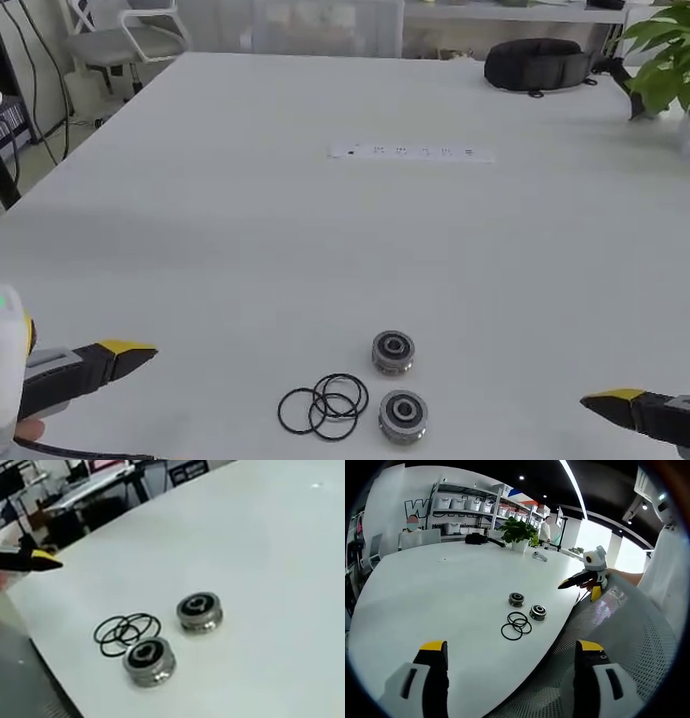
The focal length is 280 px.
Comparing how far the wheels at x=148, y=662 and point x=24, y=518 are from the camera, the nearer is the wheels at x=148, y=662.
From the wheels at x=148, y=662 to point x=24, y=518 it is 385 cm.
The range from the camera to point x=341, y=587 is 23 cm.
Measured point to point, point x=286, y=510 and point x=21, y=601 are 50 cm apart.
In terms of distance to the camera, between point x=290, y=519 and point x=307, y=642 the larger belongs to point x=290, y=519.
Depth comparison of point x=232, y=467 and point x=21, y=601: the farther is point x=232, y=467.
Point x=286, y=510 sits 43 cm from the camera.
